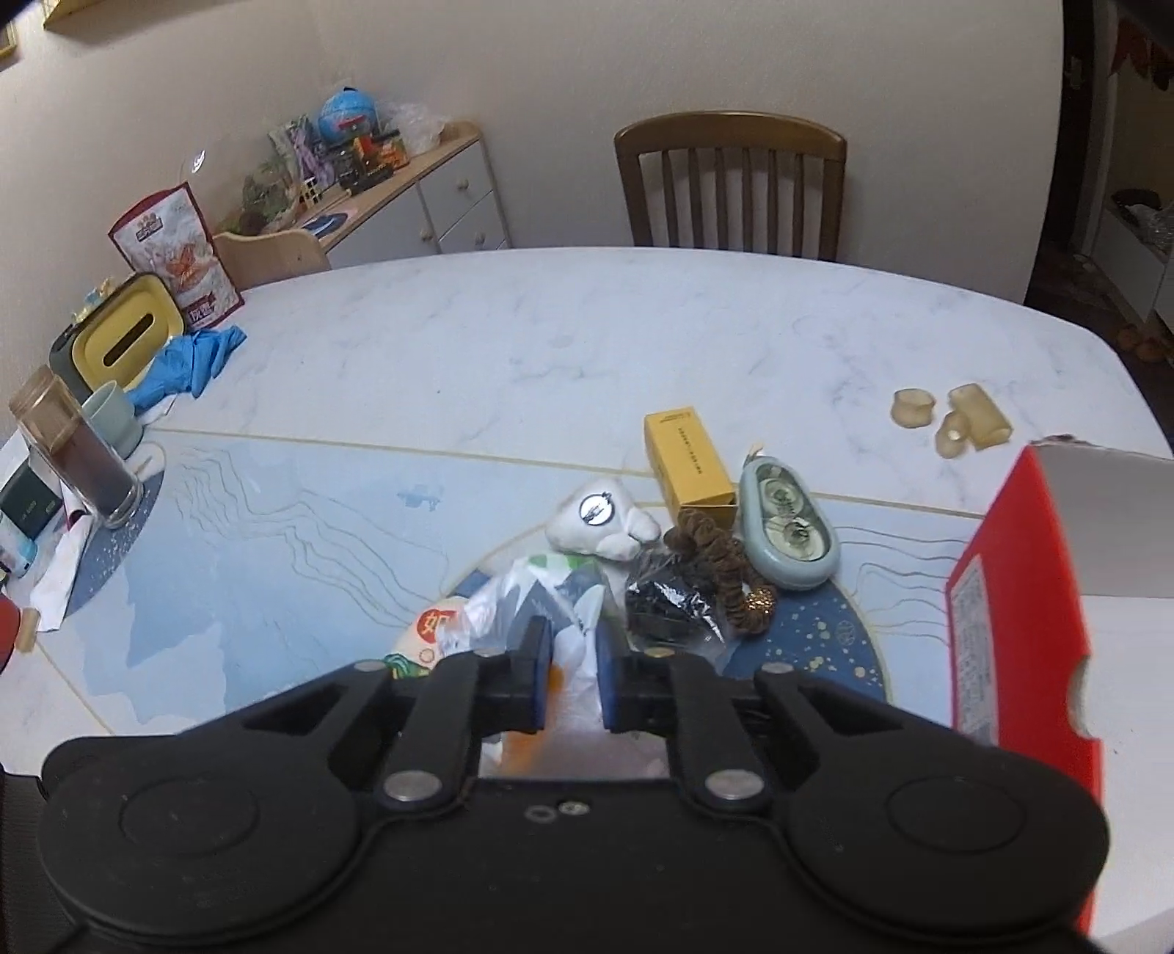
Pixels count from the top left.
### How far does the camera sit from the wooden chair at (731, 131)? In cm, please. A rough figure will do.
Roughly 85 cm from the viewpoint.

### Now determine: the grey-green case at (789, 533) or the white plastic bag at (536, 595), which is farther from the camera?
That would be the grey-green case.

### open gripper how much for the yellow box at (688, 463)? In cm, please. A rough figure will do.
Best guess: 4 cm.

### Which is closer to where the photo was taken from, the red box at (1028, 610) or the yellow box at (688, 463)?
The closer one is the red box.

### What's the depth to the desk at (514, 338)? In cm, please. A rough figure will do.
About 46 cm from the camera.

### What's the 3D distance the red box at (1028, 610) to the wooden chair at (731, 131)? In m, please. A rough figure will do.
About 1.03 m, straight-line.

